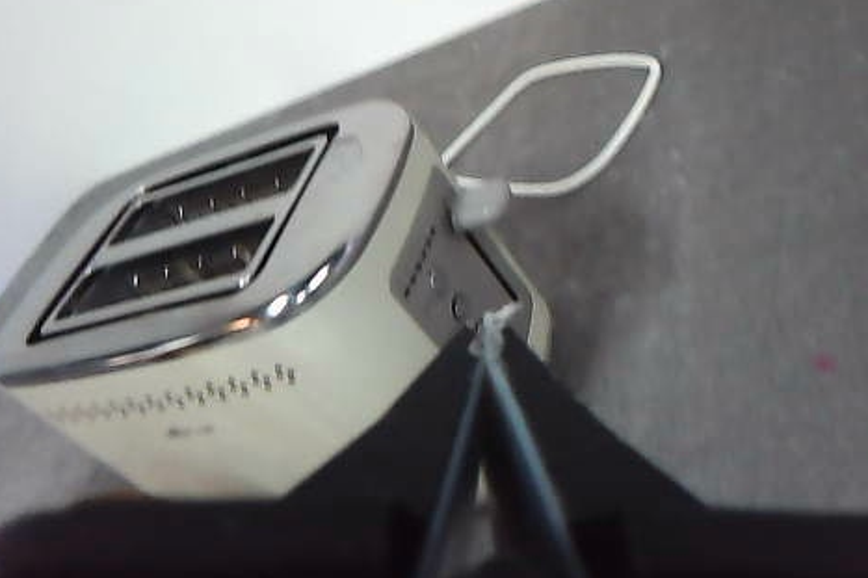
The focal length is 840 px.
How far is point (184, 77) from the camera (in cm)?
98.6
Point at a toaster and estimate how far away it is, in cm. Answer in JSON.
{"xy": [235, 303], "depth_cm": 35.2}
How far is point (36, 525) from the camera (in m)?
0.056
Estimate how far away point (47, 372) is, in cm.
40.3
